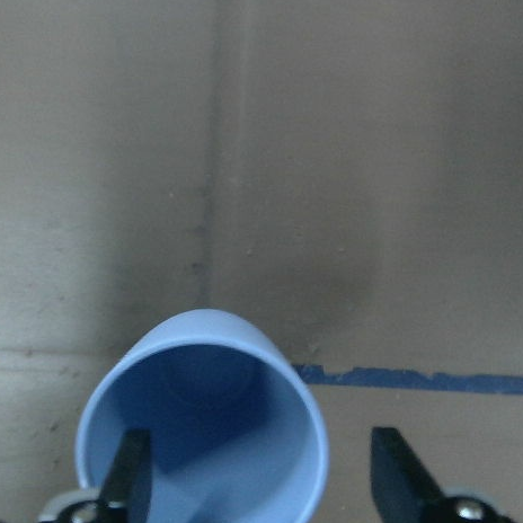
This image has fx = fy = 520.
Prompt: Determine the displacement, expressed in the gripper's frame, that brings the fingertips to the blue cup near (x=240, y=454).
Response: Left by 6 mm; down by 31 mm; forward by 57 mm

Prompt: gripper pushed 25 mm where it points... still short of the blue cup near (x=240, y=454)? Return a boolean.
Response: True

